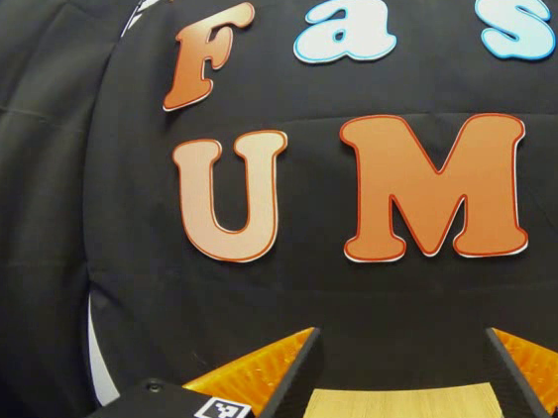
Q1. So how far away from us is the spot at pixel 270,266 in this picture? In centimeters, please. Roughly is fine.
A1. 74 centimeters

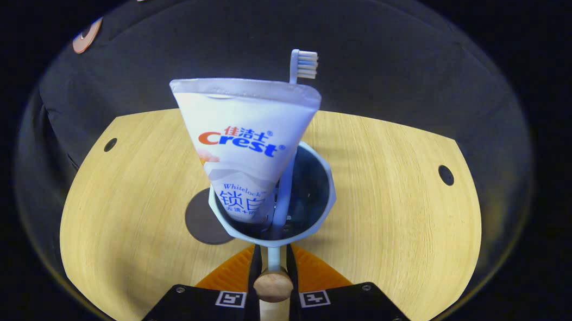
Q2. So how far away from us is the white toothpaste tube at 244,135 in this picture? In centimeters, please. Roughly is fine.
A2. 6 centimeters

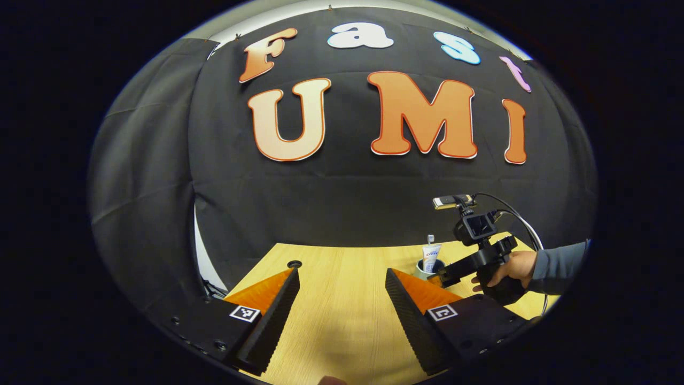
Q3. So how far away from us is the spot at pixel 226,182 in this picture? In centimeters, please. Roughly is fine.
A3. 62 centimeters

